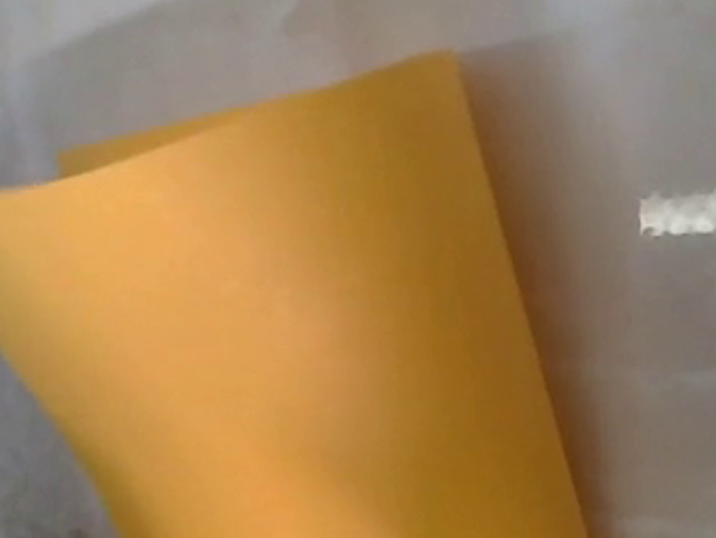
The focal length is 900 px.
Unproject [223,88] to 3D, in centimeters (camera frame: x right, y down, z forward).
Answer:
(-1.5, -2.0, 10.7)

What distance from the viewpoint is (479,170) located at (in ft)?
0.265

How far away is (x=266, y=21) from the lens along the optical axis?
3.91 inches

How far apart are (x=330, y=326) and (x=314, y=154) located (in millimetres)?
17

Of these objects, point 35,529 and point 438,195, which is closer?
point 438,195

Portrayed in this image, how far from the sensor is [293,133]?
93 millimetres

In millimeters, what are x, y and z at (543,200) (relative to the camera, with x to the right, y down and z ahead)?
(16, -6, 76)

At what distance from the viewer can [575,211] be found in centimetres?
7.3

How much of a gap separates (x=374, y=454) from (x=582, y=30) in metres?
0.047

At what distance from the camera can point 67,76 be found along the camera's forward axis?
13.4 cm

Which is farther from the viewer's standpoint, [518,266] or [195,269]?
[195,269]

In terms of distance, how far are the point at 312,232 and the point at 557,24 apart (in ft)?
0.108

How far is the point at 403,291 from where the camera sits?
87 mm

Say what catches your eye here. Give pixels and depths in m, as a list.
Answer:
- sheet (303, 388): 0.099 m

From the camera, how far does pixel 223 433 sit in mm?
114

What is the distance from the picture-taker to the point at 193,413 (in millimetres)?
118

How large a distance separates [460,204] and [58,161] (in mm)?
80

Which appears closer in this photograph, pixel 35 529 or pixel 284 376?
pixel 284 376
